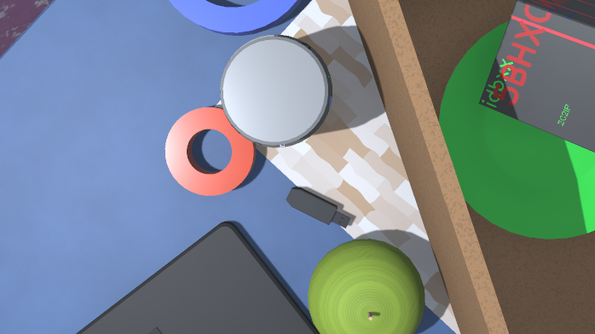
Depth of the plug @ (316, 207) from the viewer in centimetres?
49.9
Depth of pixel (49, 111) from the viewer in centimetres?
51.2
Depth of the jar @ (276, 90) from the viewer in centimetres?
39.8
Depth of pixel (291, 320) from the viewer in centimetres?
50.8
Depth of pixel (513, 1) from the viewer in centimetres?
48.9
